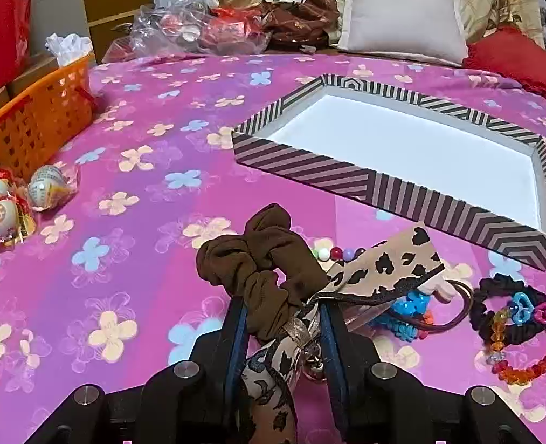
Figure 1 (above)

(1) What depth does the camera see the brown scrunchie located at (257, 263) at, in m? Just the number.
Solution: 0.132
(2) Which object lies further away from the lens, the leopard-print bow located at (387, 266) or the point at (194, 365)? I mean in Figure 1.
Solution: leopard-print bow located at (387, 266)
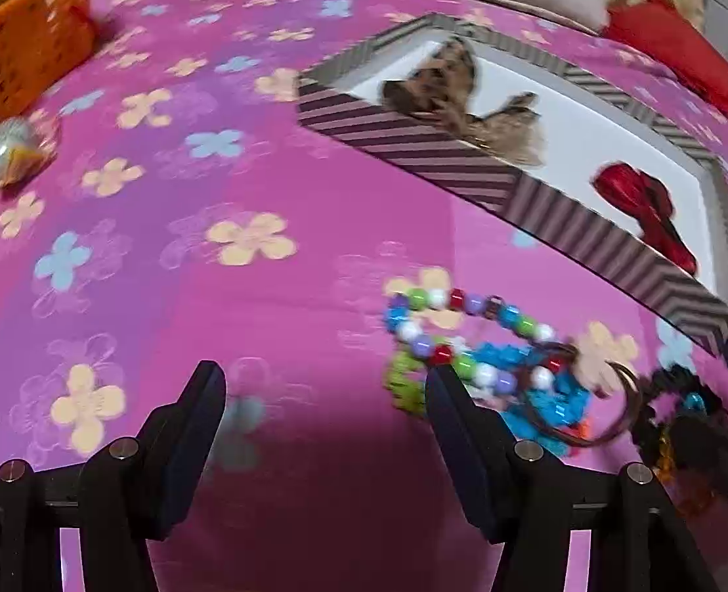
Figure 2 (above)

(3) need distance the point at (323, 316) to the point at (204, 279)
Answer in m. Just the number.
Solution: 0.060
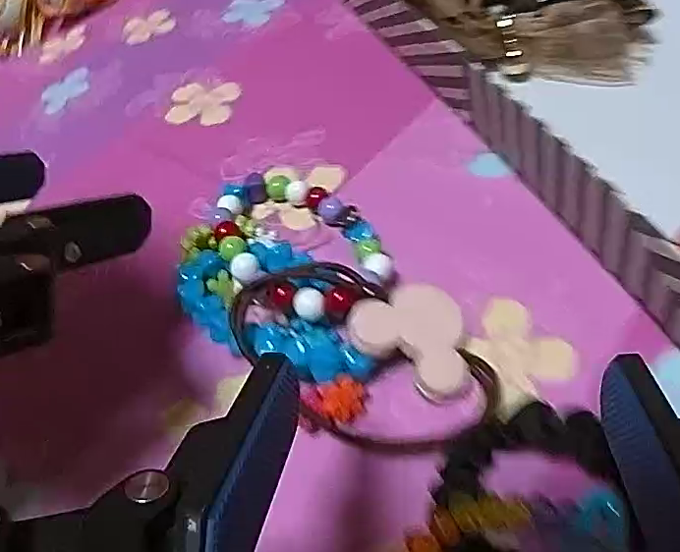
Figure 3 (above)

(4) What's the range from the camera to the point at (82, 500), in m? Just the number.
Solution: 0.173
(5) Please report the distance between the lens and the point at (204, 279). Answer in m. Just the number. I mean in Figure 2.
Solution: 0.181
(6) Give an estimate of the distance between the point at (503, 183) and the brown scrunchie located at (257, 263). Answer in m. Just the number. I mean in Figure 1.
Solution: 0.318
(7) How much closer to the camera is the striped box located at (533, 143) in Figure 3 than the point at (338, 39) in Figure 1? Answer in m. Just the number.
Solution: 0.669
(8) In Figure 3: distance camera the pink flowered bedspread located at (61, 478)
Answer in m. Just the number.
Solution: 0.179
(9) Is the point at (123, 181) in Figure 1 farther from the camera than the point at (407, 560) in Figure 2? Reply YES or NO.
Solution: YES
